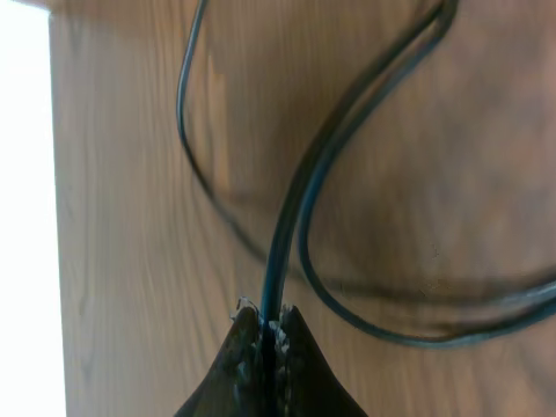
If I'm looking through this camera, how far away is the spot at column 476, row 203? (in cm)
16.2 centimetres

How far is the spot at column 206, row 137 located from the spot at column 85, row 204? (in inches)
8.8 inches

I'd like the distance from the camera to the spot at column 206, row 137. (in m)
0.275 metres

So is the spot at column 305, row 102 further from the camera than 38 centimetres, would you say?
No

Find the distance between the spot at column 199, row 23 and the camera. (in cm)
27.7 centimetres

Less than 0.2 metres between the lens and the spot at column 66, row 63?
No

